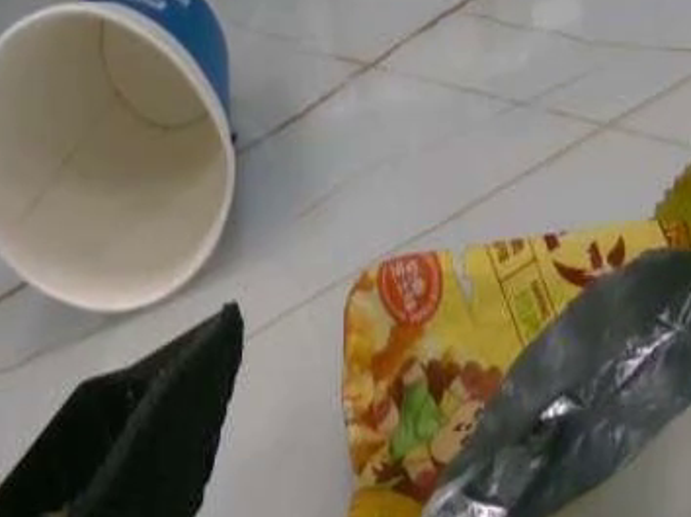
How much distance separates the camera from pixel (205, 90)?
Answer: around 24 centimetres
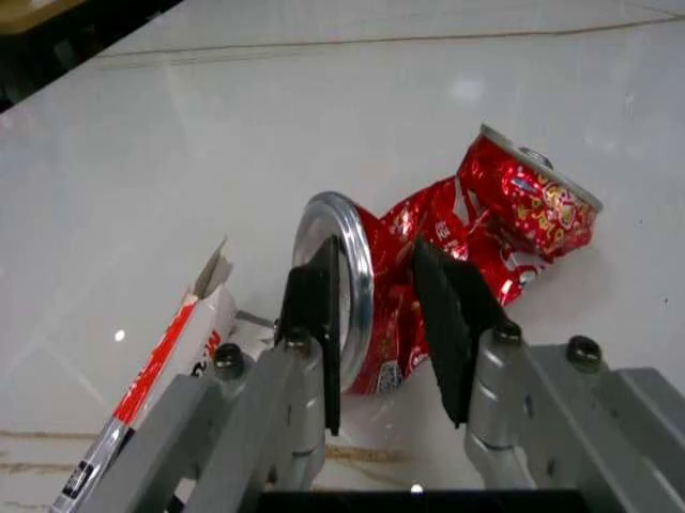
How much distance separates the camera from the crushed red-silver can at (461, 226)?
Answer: around 16 centimetres
